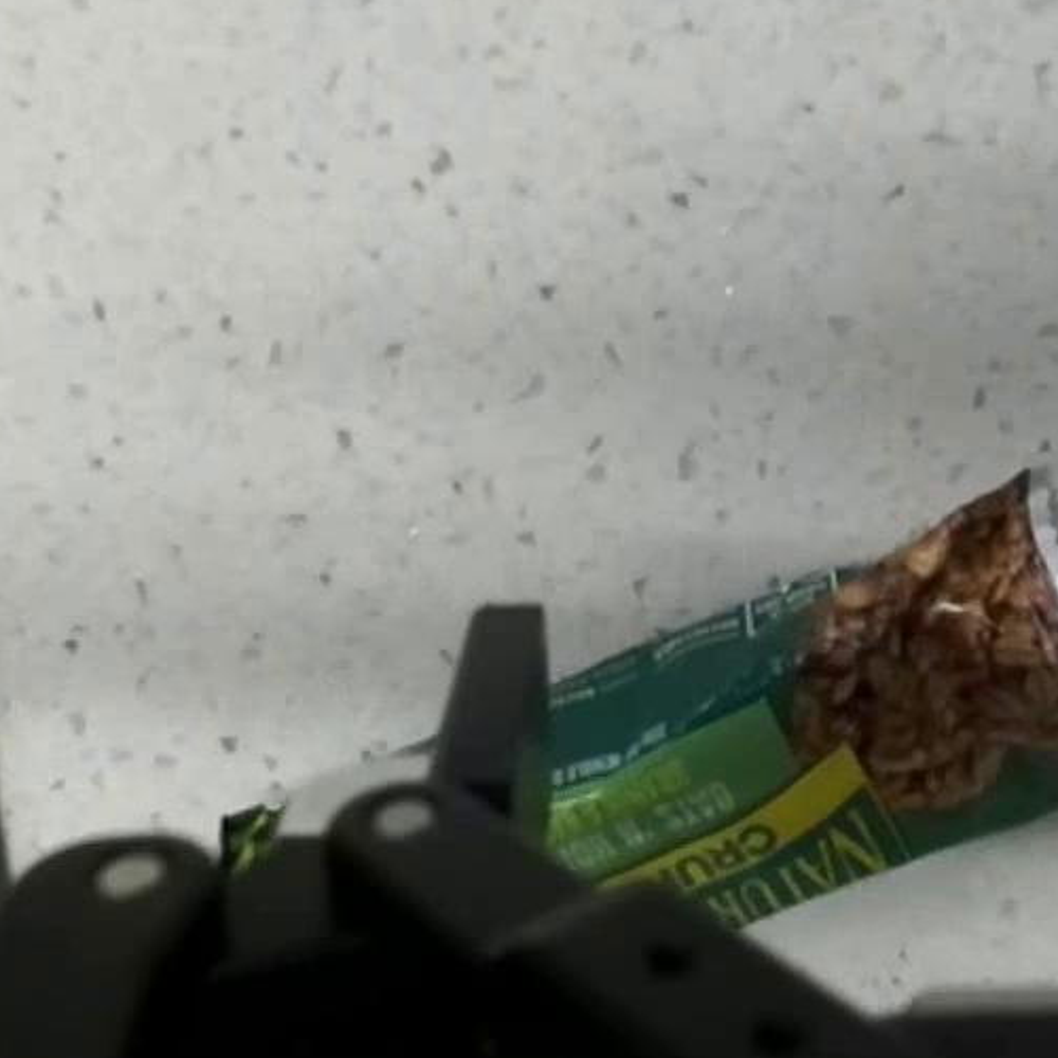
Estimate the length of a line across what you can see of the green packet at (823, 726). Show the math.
Physical size ~ 4.2 cm
Opposite edges: (764, 593), (887, 869)
Size in the image = sqrt((887 - 764)**2 + (869 - 593)**2) = 302 px
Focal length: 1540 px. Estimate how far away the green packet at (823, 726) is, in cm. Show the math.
Depth = focal length * physical size / size in the image = 1540 * 4.2 / 302 = 21.4 cm
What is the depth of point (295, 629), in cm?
22.6
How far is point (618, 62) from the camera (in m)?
0.193
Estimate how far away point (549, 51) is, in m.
0.193
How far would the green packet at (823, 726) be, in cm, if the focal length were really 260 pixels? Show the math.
Depth = focal length * physical size / size in the image = 260 * 4.2 / 302 = 3.6 cm
